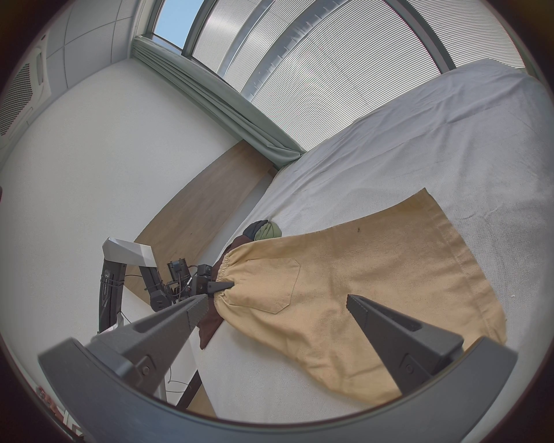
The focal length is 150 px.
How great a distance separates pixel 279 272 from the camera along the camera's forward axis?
0.928 feet

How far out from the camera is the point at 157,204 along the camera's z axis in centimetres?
81.9

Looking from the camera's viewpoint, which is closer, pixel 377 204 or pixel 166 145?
pixel 377 204

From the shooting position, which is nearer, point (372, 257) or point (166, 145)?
point (372, 257)

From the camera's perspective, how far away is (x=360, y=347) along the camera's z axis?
12.1 cm

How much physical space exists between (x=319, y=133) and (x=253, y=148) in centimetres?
63.3

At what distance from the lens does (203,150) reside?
1091 mm

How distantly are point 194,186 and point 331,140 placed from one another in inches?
39.78

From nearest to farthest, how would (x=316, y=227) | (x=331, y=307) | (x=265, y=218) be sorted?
(x=331, y=307)
(x=316, y=227)
(x=265, y=218)

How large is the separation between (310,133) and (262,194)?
0.652 metres

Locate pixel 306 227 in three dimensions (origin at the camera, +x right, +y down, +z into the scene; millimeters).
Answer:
(86, 17, 419)

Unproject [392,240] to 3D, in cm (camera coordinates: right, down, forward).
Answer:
(17.7, 2.7, 19.0)

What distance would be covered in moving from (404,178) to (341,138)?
0.637 m

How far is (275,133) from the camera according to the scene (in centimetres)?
115.1

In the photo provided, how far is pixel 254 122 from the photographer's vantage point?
1.107 meters

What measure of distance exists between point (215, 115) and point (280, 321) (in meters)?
1.535

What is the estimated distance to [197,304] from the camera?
0.077 metres

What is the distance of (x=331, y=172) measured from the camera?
21.24 inches

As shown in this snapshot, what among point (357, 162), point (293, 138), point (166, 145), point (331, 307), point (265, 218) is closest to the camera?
point (331, 307)

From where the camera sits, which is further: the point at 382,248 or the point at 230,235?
the point at 230,235

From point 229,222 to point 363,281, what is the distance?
3.256 feet

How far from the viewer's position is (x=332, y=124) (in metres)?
0.981

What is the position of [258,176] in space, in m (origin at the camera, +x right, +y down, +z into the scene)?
(-0.163, -0.410, 1.297)
